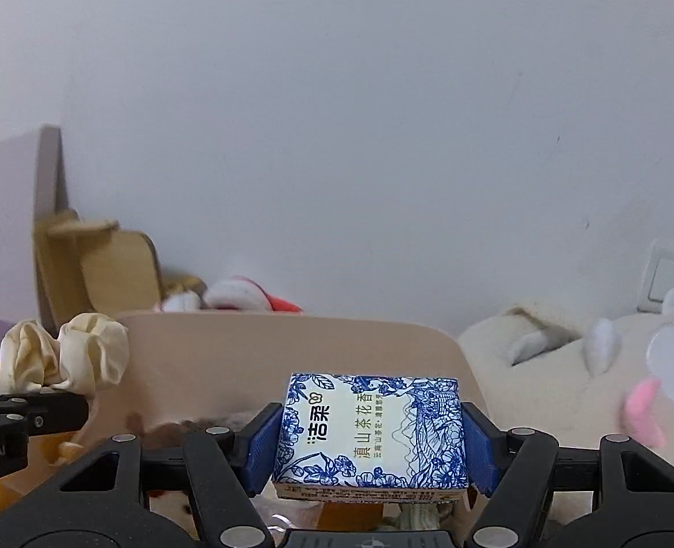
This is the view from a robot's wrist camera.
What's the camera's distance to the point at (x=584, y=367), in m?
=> 0.248 m.
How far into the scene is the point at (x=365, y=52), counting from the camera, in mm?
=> 400 mm.
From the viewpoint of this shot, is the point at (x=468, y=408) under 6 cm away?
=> No.
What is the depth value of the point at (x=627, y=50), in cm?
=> 32.4 cm.
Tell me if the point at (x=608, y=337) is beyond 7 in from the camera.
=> Yes.
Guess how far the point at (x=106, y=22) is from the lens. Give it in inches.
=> 17.4 in.
